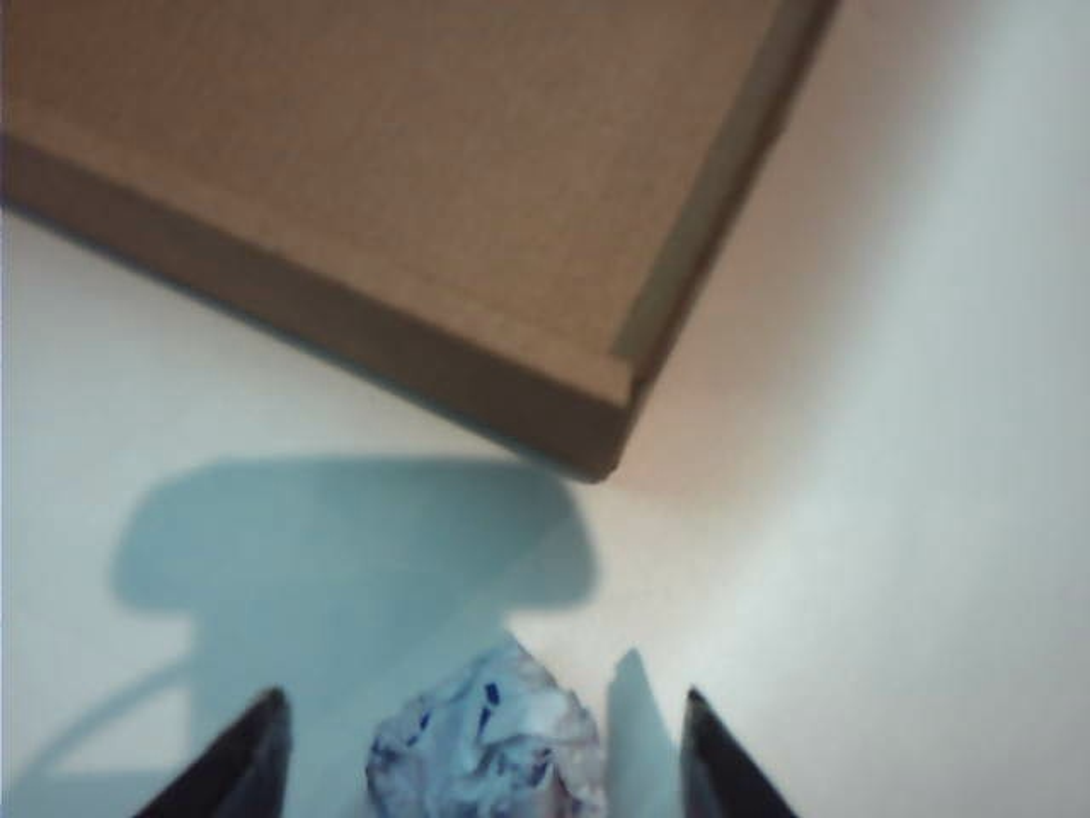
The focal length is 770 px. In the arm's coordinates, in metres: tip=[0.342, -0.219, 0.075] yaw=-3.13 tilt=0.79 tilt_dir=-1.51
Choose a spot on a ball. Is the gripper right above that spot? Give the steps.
Ball: at (489, 752)
Where the gripper would land: (505, 704)
Offset right in the image ~ -0.002 m
Offset up in the image ~ -0.007 m
Image right, in the arm's axes = (cos(yaw), sin(yaw)) = (cos(-3.13), sin(-3.13)) = (-1.000, -0.012)
Image up, in the arm's axes = (-sin(yaw), cos(yaw)) = (0.012, -1.000)
Move = offset right * image right + offset up * image up = -0.002 * (-1.000, -0.012) + (-0.007) * (0.012, -1.000) = (0.002, 0.007) m
New position = tip + move = (0.342, -0.219) + (0.002, 0.007) = (0.344, -0.212) m
Length of the move = sqrt(0.002**2 + 0.007**2) = 0.007 m
Lined up (within 0.02 m)? 0.007 < 0.02, so yes
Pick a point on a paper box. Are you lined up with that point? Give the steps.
Paper box: at (511, 288)
Where the gripper would land: (505, 704)
Offset right in the image ~ -0.003 m
Offset up in the image ~ 0.074 m
Image right, in the arm's axes = (cos(yaw), sin(yaw)) = (cos(-3.13), sin(-3.13)) = (-1.000, -0.012)
Image up, in the arm's axes = (-sin(yaw), cos(yaw)) = (0.012, -1.000)
Move = offset right * image right + offset up * image up = -0.003 * (-1.000, -0.012) + 0.074 * (0.012, -1.000) = (0.004, -0.074) m
New position = tip + move = (0.342, -0.219) + (0.004, -0.074) = (0.346, -0.293) m
Length of the move = sqrt(0.004**2 + (-0.074)**2) = 0.074 m
Lined up (within 0.02 m)? 0.074 >= 0.02, so no
